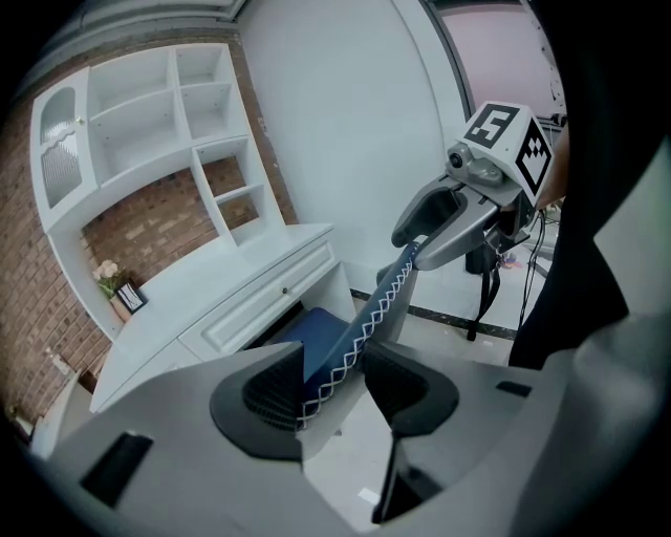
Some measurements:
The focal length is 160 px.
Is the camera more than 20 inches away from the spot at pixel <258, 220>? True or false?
true
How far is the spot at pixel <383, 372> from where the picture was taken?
approx. 0.072 metres
